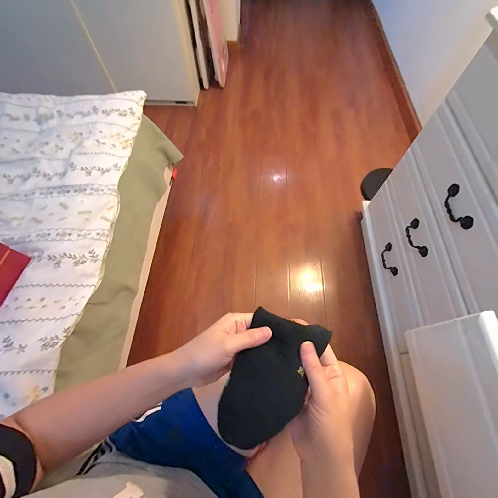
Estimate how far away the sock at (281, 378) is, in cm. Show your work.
Edge pixels: (293, 321), (239, 449)
True size ≈ 15.1 cm
Apparent size = sqrt((293 - 239)^2 + (449 - 321)^2) = 139 px
Focal length ≈ 240 px
Distance = focal length * true size / apparent size = 240 * 15.1 / 139 = 26.1 cm
